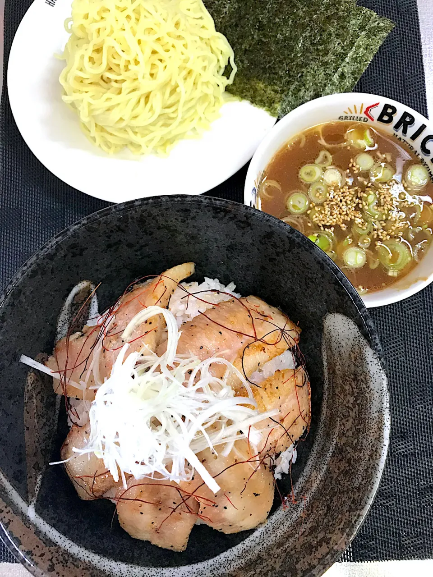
From the viewpoint of this photo, the shredded white leek at (167, 412) is 36.3 centimeters away.
A gripper closing on the shredded white leek at (167, 412) needs an opening of about 10.0 centimeters.
